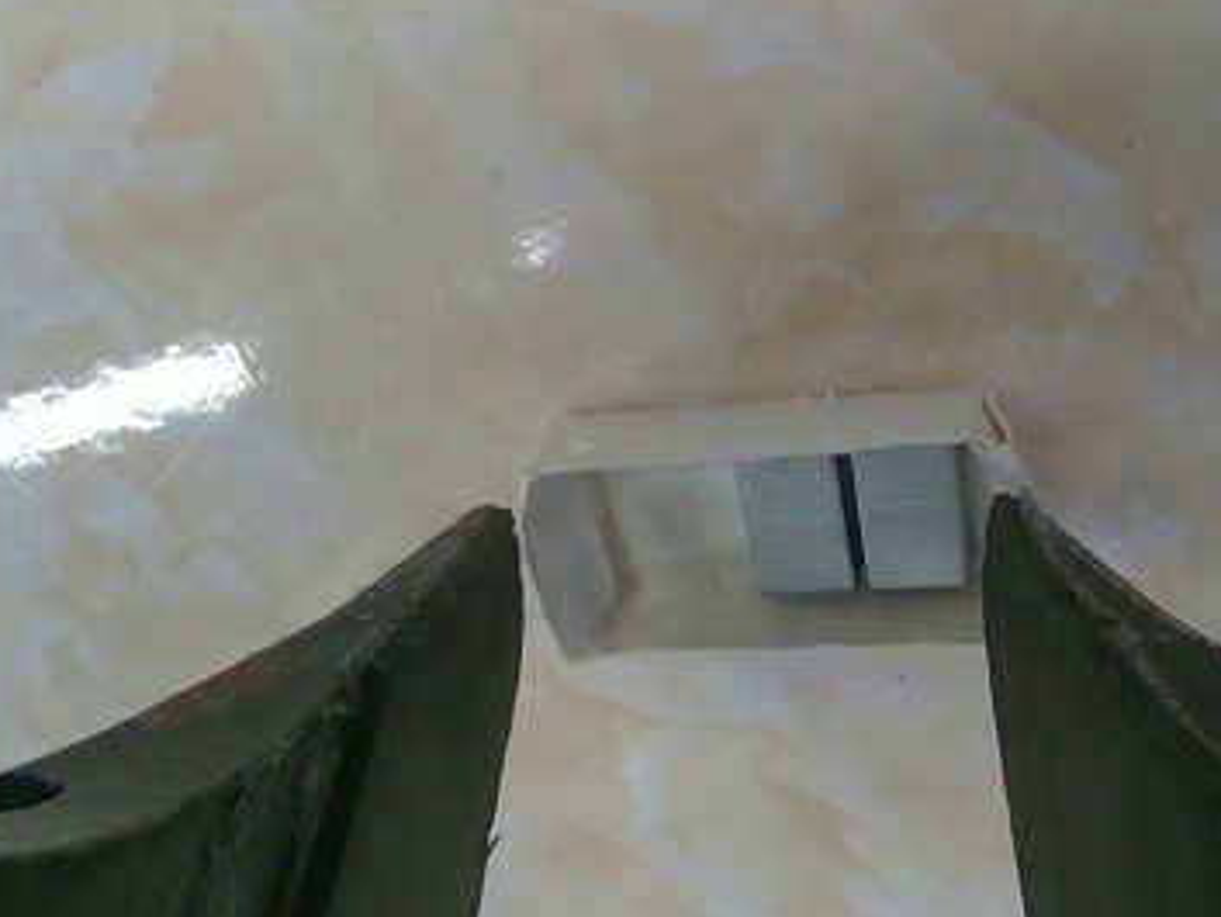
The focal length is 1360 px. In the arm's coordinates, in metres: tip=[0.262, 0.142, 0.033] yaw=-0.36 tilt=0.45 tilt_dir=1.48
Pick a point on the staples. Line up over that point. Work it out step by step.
Staples: pixel (852, 517)
Spot straight below the gripper: (771, 474)
Offset right in the image ≈ 0.009 m
Offset up in the image ≈ -0.006 m
Image right, in the arm's axes = (cos(yaw), sin(yaw)) = (cos(-0.36), sin(-0.36)) = (0.936, -0.352)
Image up, in the arm's axes = (-sin(yaw), cos(yaw)) = (0.352, 0.936)
Move = offset right × image right + offset up × image up = 0.009 × (0.936, -0.352) + (-0.006) × (0.352, 0.936) = (0.006, -0.009) m
Goal = tip + move = (0.262, 0.142) + (0.006, -0.009) = (0.268, 0.133) m
Distance to move = √(0.006² + (-0.009)²) = 0.011 m
Lined up before moving (within 0.02 m)? 0.011 < 0.02, so yes
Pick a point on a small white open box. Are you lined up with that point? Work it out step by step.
Small white open box: pixel (617, 569)
Spot straight below the gripper: (771, 474)
Offset right in the image ≈ -0.021 m
Offset up in the image ≈ -0.019 m
Image right, in the arm's axes = (cos(yaw), sin(yaw)) = (cos(-0.36), sin(-0.36)) = (0.936, -0.352)
Image up, in the arm's axes = (-sin(yaw), cos(yaw)) = (0.352, 0.936)
Move = offset right × image right + offset up × image up = -0.021 × (0.936, -0.352) + (-0.019) × (0.352, 0.936) = (-0.026, -0.010) m
Goal = tip + move = (0.262, 0.142) + (-0.026, -0.010) = (0.236, 0.132) m
Distance to move = √((-0.026)² + (-0.010)²) = 0.028 m
Lined up (within 0.02 m)? 0.028 ≥ 0.02, so no
